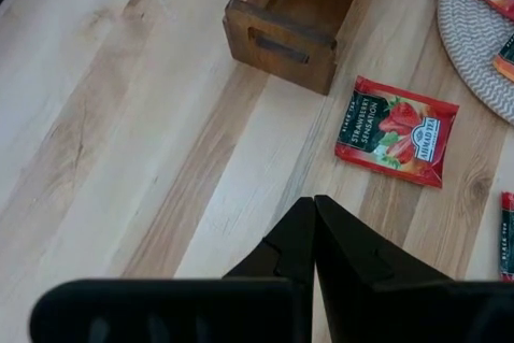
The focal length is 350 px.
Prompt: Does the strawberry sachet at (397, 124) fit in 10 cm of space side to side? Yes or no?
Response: yes

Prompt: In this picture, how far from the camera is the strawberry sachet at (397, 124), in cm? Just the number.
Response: 24.5

